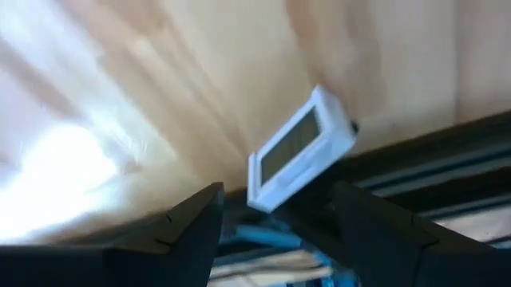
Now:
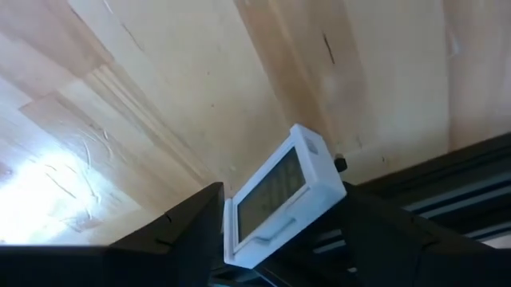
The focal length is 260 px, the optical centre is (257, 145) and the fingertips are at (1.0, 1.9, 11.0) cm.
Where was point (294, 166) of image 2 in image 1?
[313, 122]
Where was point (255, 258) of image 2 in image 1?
[274, 200]
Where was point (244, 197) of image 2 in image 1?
[267, 151]
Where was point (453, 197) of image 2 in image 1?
[454, 165]
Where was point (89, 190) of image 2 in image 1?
[137, 137]
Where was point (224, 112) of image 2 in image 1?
[257, 73]
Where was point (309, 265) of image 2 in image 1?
[323, 217]
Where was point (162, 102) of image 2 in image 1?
[207, 60]
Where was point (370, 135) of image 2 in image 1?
[382, 105]
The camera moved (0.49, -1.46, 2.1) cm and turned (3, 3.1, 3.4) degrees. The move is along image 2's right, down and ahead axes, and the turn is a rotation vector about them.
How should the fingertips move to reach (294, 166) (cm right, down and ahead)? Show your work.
Same point in image 1: (313, 122)
Lens distortion: small
Without the rotation = (313, 122) rotated by (-3, -3.1, -3.4) degrees = (297, 133)
Parallax in y = 133 − 166 = -33 px
Pixels from centre = 133 − 145 = -12 px
Depth = (focal length × move down − pixels from centre × move ahead) ÷ parallax = (260 × (-1.46) − (-12) × 2.1) ÷ (-33) = (-379.6 − (-25.2)) ÷ (-33) = -354.4 ÷ (-33) = 10.7 cm
Right of the camera = (x − centre x) × depth ÷ focal length = (294 − 257) × 10.7 ÷ 260 = 1.5 cm
Down from the camera = (y − centre y) × depth ÷ focal length = (166 − 145) × 10.7 ÷ 260 = 0.9 cm
Offset = (right, down, depth) − fingertips = (1.5, 0.9, 10.7) − (1.0, 1.9, 11.0) = (0.5, -1.0, -0.3) cm
Between the fingers? maybe
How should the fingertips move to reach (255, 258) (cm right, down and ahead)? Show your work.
Same point in image 1: (274, 200)
Lens distortion: small
Without the rotation = (274, 200) rotated by (-3, -3.1, -3.4) degrees = (264, 214)
Parallax in y = 214 − 258 = -44 px
Pixels from centre = 214 − 145 = 69 px
Depth = (focal length × move down − pixels from centre × move ahead) ÷ parallax = (260 × (-1.46) − 69 × 2.1) ÷ (-44) = (-379.6 − 144.9) ÷ (-44) = -524.5 ÷ (-44) = 11.9 cm
Right of the camera = (x − centre x) × depth ÷ focal length = (255 − 257) × 11.9 ÷ 260 = -0.1 cm
Down from the camera = (y − centre y) × depth ÷ focal length = (258 − 145) × 11.9 ÷ 260 = 5.2 cm
Offset = (right, down, depth) − fingertips = (-0.1, 5.2, 11.9) − (1.0, 1.9, 11.0) = (-1.1, 3.3, 0.9) cm
Between the fingers? no
